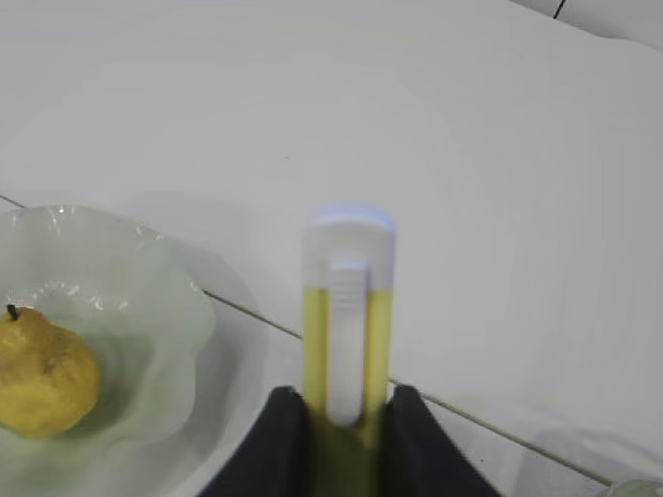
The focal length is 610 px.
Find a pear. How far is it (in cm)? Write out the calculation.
Pixel: (45, 375)
Edge pixels: (36, 438), (53, 325)
Apparent size = sqrt((53 - 36)**2 + (438 - 325)**2) = 114 px
Physical size ~ 7.2 cm
Distance = focal length * physical size / apparent size = 610 * 7.2 / 114 = 38.5 cm
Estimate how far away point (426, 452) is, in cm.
9.0
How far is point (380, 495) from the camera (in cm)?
11.3
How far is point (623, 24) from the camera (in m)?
0.809
